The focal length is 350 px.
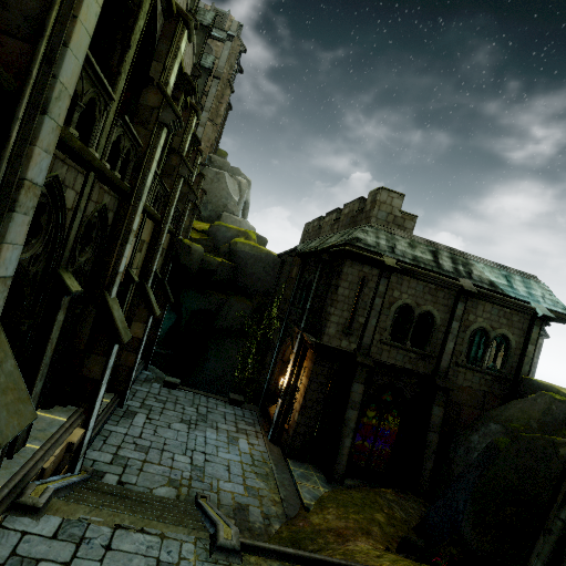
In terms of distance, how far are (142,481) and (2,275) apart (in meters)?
9.71

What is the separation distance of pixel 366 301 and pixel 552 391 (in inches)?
330

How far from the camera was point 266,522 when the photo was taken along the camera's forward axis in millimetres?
11735

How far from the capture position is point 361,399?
15.6 metres

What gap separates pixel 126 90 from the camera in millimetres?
13584

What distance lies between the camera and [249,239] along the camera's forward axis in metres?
29.8

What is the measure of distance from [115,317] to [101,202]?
3395 mm

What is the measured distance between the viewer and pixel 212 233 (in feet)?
97.9

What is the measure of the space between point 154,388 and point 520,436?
16402mm

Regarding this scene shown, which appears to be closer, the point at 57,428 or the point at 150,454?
the point at 57,428

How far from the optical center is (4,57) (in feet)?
13.1

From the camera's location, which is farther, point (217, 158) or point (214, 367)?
point (217, 158)

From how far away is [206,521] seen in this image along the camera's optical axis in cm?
859

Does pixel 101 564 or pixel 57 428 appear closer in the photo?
pixel 101 564

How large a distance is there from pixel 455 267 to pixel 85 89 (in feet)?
54.4

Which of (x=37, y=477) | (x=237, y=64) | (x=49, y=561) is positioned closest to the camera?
(x=49, y=561)

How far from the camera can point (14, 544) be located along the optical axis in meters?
5.65

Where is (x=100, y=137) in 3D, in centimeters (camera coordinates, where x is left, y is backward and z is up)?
(387, -710, 308)

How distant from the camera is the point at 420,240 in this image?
17712mm

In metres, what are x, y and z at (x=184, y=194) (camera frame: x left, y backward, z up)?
(6.23, -21.67, 5.60)

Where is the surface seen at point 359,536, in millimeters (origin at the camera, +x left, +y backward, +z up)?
(-2196, -10939, -7410)

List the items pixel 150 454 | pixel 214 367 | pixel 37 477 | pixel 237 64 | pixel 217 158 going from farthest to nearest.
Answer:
pixel 237 64, pixel 217 158, pixel 214 367, pixel 150 454, pixel 37 477

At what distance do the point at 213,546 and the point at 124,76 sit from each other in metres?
9.98
